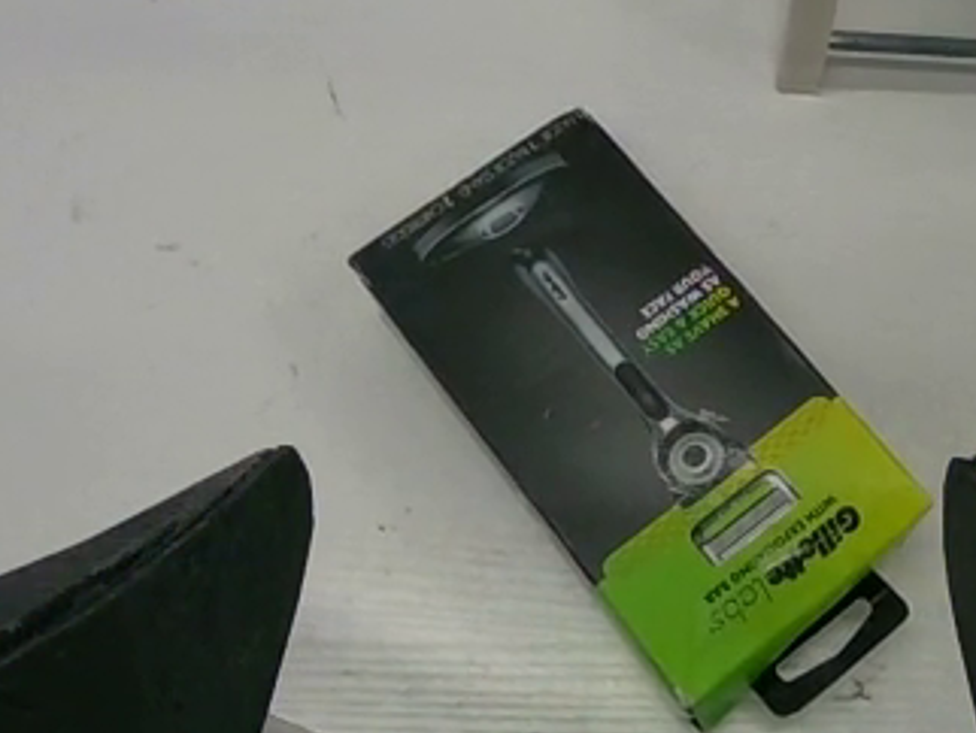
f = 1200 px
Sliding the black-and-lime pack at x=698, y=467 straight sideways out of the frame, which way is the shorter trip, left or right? right
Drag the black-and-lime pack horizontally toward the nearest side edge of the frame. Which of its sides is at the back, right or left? left
